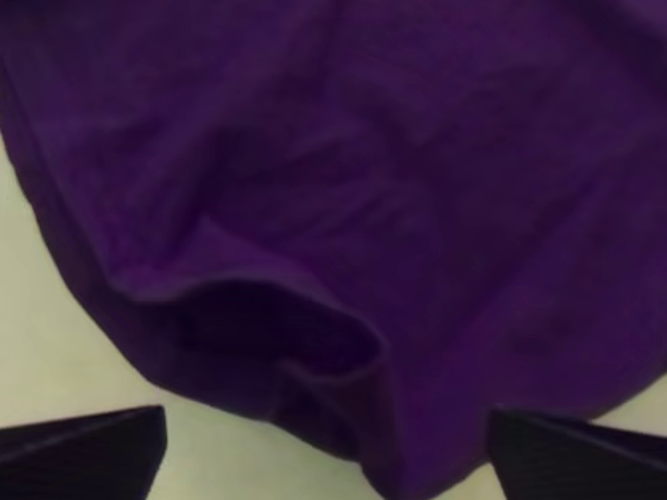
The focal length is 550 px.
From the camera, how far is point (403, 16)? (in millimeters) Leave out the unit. 226
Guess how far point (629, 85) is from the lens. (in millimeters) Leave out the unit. 230
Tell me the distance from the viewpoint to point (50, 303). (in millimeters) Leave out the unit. 217
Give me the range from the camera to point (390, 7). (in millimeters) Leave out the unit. 226
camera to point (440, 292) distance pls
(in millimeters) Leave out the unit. 226
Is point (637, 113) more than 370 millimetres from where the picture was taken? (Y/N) N.
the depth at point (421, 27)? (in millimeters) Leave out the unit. 227
